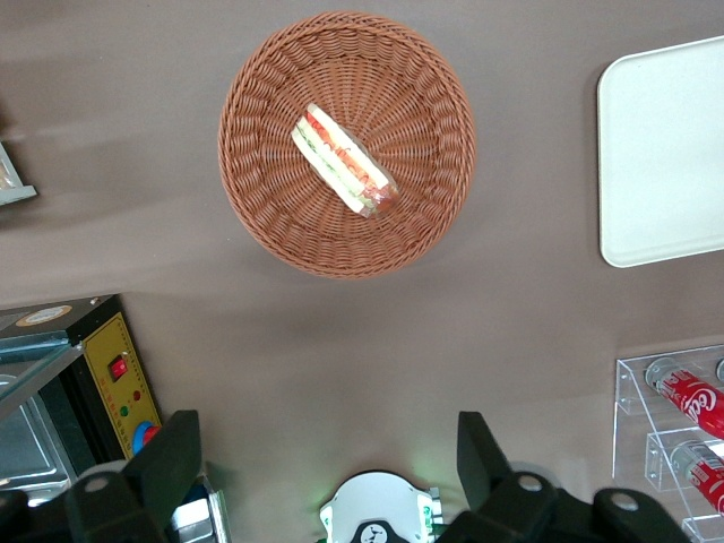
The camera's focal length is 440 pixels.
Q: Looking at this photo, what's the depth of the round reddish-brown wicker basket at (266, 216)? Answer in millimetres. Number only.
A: 538
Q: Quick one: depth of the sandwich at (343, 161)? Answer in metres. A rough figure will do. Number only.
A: 0.46
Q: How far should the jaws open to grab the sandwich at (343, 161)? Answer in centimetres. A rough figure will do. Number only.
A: 5
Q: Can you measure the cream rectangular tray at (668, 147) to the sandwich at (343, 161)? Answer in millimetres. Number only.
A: 419
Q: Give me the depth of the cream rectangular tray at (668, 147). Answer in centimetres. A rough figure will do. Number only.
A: 55
